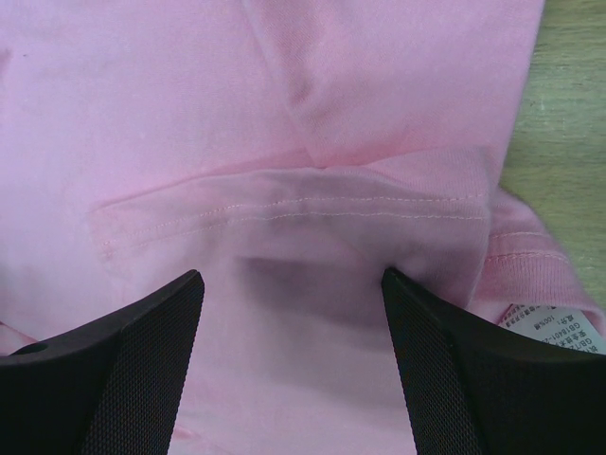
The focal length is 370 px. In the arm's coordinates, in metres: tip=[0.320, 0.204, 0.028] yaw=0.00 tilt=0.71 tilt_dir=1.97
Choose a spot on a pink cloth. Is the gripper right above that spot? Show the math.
Pink cloth: pixel (285, 149)
Spot straight below the gripper: (294, 274)
Offset right in the picture ≈ -0.005 m
Offset up in the picture ≈ 0.050 m
Picture right, in the arm's axes = (cos(yaw), sin(yaw)) = (cos(0.00), sin(0.00)) = (1.000, 0.000)
Picture up, in the arm's axes = (-sin(yaw), cos(yaw)) = (0.000, 1.000)
Move = offset right × picture right + offset up × picture up = -0.005 × (1.000, 0.000) + 0.050 × (0.000, 1.000) = (-0.005, 0.050) m
Goal = tip + move = (0.320, 0.204) + (-0.005, 0.050) = (0.315, 0.254) m
Distance to move = √((-0.005)² + 0.050²) = 0.050 m
Lined up (within 0.02 m)? 0.050 ≥ 0.02, so no
